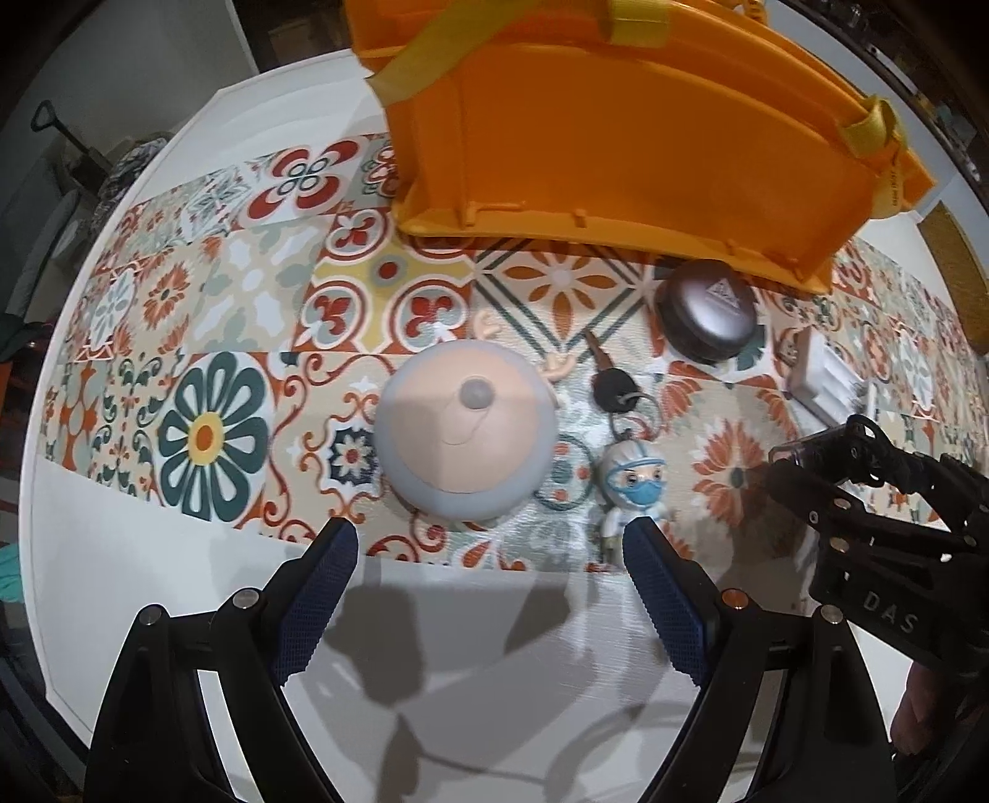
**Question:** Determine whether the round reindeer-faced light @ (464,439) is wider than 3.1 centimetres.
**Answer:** yes

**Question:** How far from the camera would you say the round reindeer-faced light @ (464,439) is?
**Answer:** 13.1 centimetres

